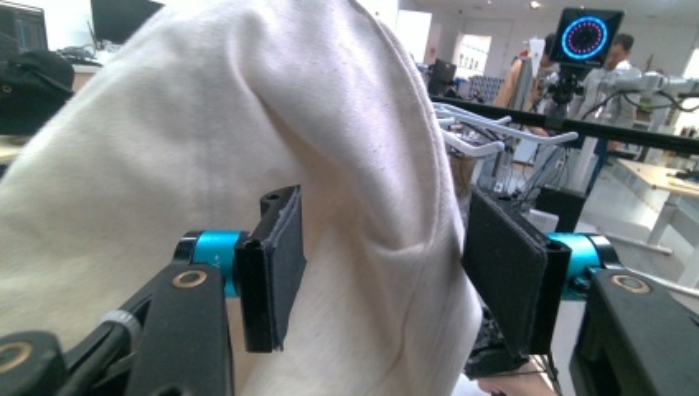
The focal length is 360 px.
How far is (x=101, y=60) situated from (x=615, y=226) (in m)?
4.39

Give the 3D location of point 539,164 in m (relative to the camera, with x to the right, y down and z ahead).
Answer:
(1.702, -0.303, 3.189)

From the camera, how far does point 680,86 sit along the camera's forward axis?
212.5cm

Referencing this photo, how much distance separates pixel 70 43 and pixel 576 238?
3.37 m

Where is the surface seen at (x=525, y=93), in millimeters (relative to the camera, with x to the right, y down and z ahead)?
(1062, -634, 2156)

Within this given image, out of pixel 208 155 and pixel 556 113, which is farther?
pixel 556 113

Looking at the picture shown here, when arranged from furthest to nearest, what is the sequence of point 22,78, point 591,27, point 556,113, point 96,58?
point 96,58 → point 22,78 → point 556,113 → point 591,27

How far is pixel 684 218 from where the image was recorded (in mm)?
2709

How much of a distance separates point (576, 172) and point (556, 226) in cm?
49.9

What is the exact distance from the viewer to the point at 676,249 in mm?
2771

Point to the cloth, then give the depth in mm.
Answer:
(248, 149), 160 mm

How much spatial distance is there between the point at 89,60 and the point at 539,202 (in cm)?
349.1

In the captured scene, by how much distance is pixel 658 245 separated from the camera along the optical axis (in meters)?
2.94

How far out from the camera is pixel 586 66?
2.878 feet

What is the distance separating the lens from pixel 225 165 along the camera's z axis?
0.16 metres

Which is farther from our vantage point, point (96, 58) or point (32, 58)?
point (96, 58)

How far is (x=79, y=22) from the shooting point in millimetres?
2550

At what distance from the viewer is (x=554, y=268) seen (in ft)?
0.23
